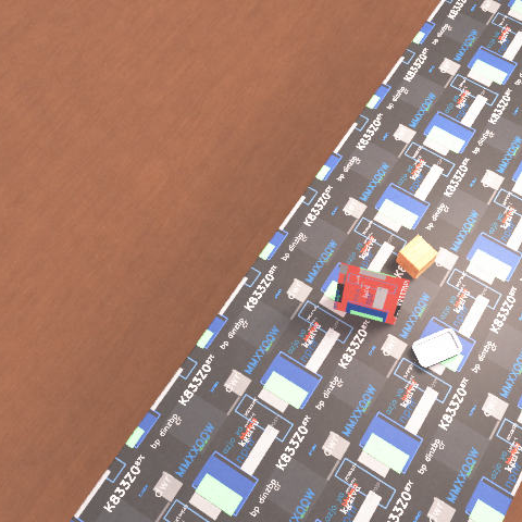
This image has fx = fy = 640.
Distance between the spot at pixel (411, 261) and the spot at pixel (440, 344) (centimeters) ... 13.7
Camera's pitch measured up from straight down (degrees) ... 22
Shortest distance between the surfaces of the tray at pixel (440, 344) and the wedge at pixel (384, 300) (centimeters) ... 4.2
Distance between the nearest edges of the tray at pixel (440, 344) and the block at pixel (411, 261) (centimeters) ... 9.6
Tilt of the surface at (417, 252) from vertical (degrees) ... 90
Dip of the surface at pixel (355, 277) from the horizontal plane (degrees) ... 79
